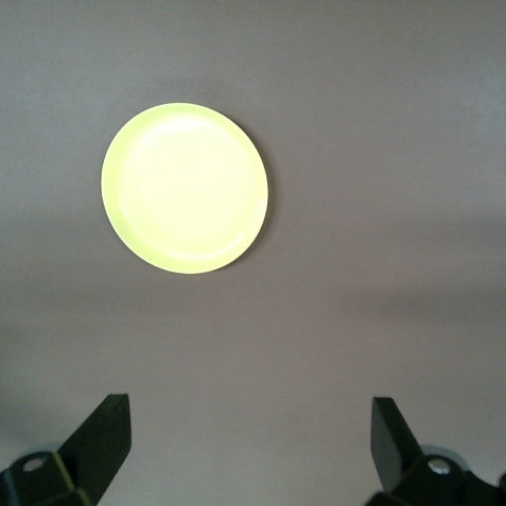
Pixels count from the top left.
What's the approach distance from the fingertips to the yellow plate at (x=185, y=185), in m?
The fingertips would draw level with the yellow plate at (x=185, y=185) after a forward move of 0.309 metres.
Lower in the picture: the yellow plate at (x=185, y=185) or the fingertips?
The fingertips are lower in the picture.
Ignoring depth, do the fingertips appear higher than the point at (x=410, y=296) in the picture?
No.
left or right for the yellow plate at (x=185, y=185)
Aligning the TCP with the yellow plate at (x=185, y=185) requires a shift to the left.
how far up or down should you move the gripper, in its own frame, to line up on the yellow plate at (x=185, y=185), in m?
For the arm to point straight at the yellow plate at (x=185, y=185), its up/down shift in gripper coordinates is 0.104 metres up.
